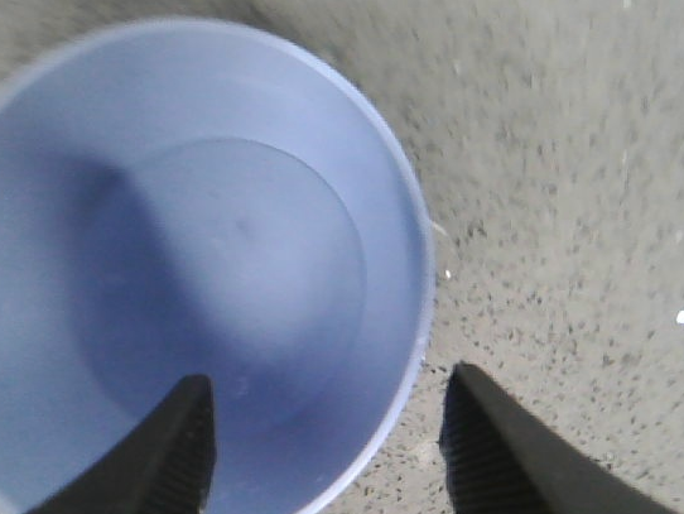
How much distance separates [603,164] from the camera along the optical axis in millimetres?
234

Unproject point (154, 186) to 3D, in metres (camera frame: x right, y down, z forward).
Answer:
(-0.068, -0.025, 0.221)

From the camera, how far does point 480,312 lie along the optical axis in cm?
23.2

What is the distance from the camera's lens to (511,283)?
0.762 feet

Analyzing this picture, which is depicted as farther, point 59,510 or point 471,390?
point 471,390

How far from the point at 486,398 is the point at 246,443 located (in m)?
0.130

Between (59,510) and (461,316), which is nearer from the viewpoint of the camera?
(59,510)

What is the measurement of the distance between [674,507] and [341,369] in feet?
0.413

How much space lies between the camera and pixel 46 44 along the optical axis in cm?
25.3

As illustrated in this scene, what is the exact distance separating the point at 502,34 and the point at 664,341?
12.9 centimetres

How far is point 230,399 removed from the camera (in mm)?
216

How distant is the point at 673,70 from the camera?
0.235 meters

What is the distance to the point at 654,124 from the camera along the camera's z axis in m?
0.234

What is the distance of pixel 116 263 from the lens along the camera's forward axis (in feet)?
0.728

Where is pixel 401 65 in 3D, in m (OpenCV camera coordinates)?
(0.023, -0.075, 0.242)

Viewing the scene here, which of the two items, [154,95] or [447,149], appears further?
[447,149]

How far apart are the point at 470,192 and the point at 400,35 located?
0.068 metres

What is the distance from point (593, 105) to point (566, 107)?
0.010 metres

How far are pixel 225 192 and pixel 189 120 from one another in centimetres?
2.8

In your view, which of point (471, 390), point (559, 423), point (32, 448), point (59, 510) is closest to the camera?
point (59, 510)

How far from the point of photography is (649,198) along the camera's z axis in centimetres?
23.2

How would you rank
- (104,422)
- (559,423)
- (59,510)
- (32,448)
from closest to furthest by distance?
(59,510)
(32,448)
(104,422)
(559,423)

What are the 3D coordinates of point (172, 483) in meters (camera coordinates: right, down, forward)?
(-0.024, 0.032, 0.088)
